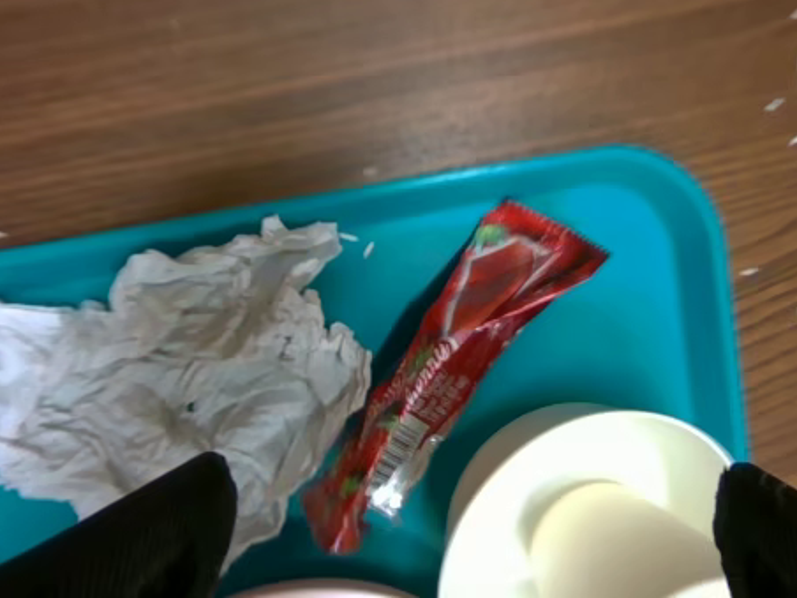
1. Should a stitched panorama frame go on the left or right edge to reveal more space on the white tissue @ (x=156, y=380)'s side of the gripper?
Left.
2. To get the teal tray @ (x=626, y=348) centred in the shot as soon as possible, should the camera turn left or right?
Right.
